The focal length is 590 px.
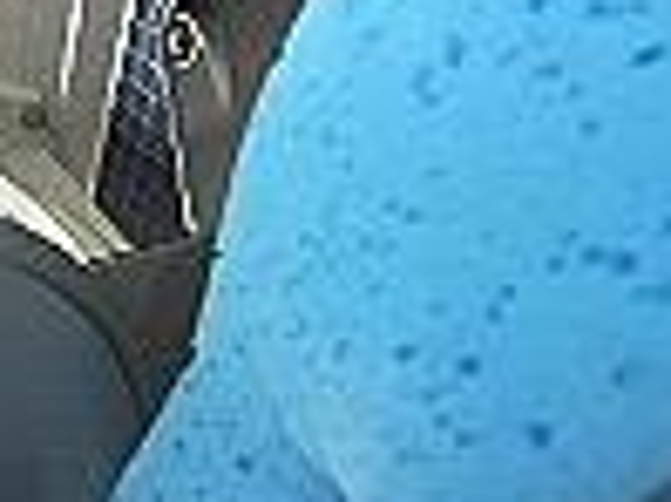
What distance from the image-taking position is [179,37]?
25.30 inches

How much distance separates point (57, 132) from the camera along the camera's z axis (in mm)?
1077

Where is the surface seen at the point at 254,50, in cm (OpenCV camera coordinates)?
(-8.1, -19.9, 59.8)

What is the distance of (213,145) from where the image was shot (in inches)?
25.16

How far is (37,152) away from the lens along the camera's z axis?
1.051m

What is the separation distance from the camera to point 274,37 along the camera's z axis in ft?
1.899

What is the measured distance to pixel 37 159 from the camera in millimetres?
1045

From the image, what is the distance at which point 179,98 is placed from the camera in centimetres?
65.6

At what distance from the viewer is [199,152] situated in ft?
2.141

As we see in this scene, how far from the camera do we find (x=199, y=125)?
64.8cm

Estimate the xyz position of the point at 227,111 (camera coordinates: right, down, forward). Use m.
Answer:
(-0.114, -0.145, 0.624)
